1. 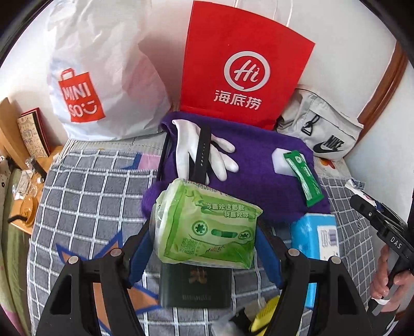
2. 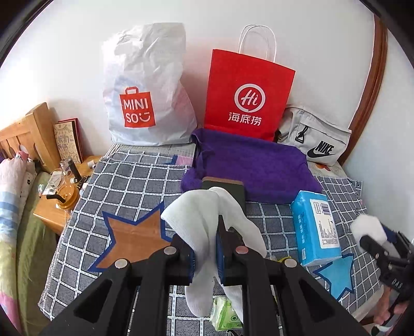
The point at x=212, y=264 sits 0.102 m from the camera.
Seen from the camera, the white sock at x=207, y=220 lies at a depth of 0.096 m.
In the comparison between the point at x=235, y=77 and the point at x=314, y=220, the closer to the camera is the point at x=314, y=220.
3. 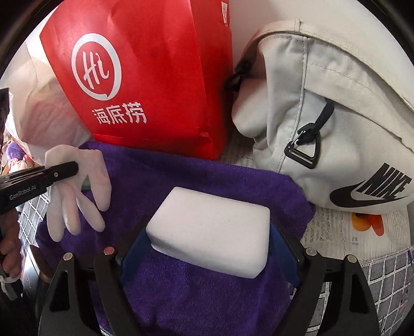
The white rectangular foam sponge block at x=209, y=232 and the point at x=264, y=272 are 0.078 m apart.
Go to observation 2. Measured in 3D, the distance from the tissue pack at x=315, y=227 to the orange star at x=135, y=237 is 0.337 m.
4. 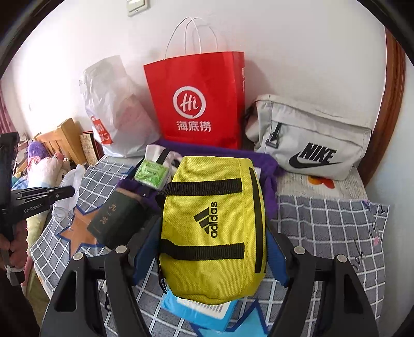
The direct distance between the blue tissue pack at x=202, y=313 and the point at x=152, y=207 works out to 0.218 m.
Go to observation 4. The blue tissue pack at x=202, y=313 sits 0.142 m from the camera.
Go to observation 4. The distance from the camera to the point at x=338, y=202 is 0.288 m.
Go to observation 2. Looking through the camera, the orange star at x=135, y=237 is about 0.249 m away.
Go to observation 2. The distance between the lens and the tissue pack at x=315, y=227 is 0.240 m.
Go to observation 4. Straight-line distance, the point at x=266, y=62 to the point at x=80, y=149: 1.059 m.
